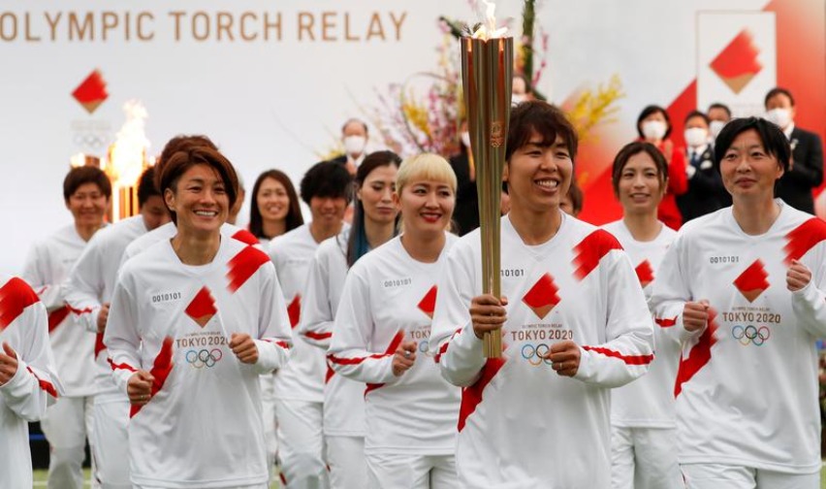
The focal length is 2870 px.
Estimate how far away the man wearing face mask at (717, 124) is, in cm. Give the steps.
Opposite edges: (714, 103), (714, 142)
Real size ≈ 25.1 cm
Size in the image = 142 - 103 = 39 px
Distance = focal length · real size / size in the image = 2870 · 25.1 / 39 = 1847.1 cm
